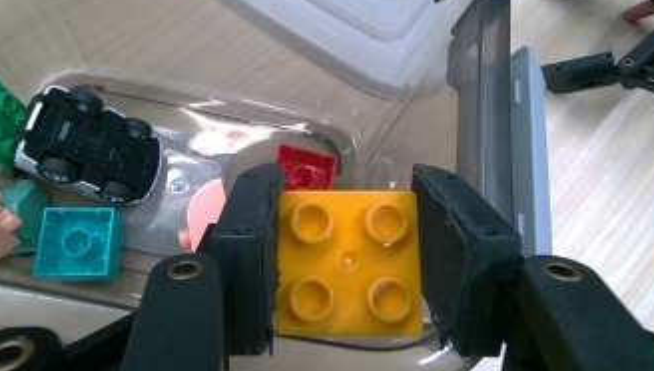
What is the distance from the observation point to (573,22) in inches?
13.18

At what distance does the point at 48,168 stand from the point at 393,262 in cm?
16.4

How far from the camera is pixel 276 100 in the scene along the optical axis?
0.270 m

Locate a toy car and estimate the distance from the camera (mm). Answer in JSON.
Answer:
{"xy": [88, 146], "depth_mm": 198}

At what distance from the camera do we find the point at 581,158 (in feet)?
0.945

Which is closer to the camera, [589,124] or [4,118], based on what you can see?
[4,118]

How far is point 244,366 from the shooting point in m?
0.078

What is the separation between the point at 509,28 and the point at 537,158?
4.5cm

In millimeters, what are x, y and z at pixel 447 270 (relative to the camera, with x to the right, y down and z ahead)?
(23, 16, 84)

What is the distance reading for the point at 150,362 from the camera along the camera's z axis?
51 mm

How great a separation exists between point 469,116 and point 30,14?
0.235 meters

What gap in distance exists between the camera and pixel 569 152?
0.946 feet

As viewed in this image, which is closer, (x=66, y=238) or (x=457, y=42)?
(x=457, y=42)

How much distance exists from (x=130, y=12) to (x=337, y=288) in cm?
26.3

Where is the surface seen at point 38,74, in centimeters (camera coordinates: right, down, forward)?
(-16.9, -6.5, 24.4)

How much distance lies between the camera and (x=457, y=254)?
7.9 cm

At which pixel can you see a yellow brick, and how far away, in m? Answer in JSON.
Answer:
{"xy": [345, 262], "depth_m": 0.099}

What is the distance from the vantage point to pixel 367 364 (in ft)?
0.321

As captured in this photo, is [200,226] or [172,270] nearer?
[172,270]
